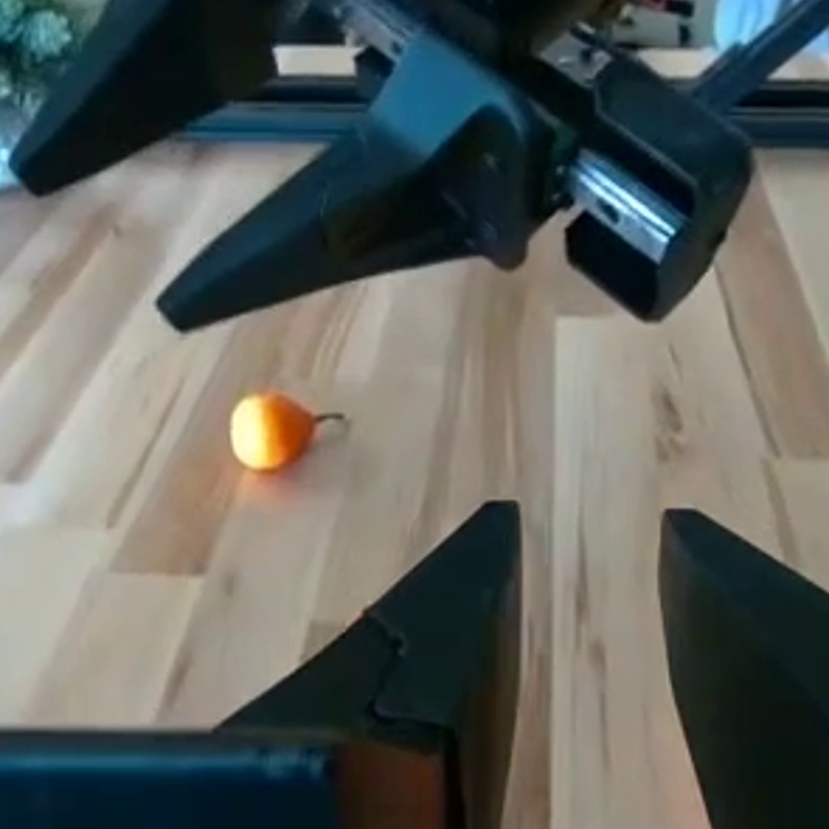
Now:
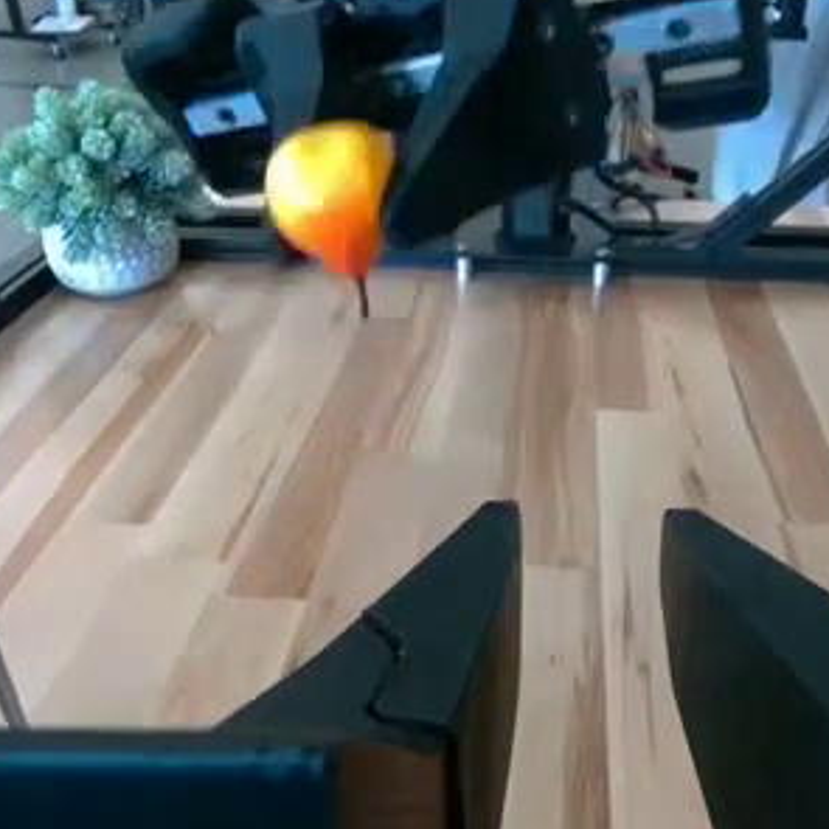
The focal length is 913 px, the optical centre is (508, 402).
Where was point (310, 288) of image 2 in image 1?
[232, 169]
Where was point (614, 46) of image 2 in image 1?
out of view
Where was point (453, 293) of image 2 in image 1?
hidden
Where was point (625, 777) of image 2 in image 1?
[569, 798]
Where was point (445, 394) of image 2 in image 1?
[382, 302]
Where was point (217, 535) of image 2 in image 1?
[106, 492]
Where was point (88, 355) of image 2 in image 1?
out of view
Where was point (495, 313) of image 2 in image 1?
hidden
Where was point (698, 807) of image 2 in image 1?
out of view
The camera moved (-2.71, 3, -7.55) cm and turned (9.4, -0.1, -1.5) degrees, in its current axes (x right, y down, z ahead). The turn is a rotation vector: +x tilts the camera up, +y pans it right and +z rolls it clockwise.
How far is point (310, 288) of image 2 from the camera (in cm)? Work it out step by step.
In image 1: (232, 169)
Lens distortion: small
Corrected for the turn = (232, 169) rotated by (-9.4, 0.1, 1.5) degrees = (246, 317)
Shift in x = 246 - 310 = -64 px
Pixels from centre = 246 - 508 = -262 px
Depth = (focal length * move right - pixels from centre * move ahead) / shift = (913 * (-2.71) - (-262) * (-7.55)) / (-64) = (-2474.23 - 1978.1) / (-64) = -4452.33 / (-64) = 69.6 cm
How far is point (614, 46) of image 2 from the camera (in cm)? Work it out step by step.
In image 1: out of view, so can't triangulate
Depth by eye ~ 24.0 cm
